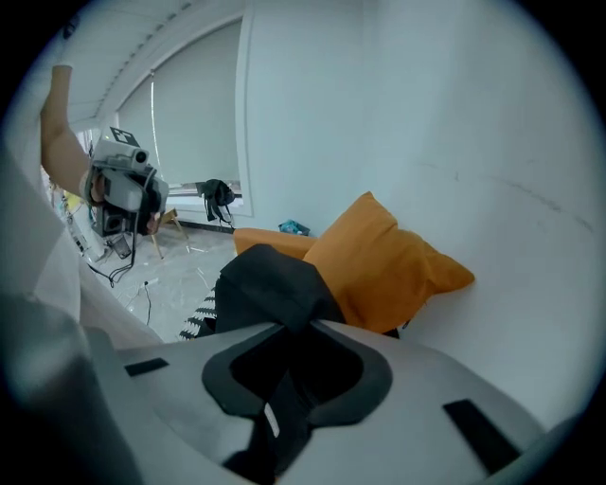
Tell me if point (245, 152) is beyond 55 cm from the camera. Yep
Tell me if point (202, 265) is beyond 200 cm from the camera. Nope
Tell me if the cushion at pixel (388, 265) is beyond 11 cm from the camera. Yep
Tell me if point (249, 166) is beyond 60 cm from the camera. Yep
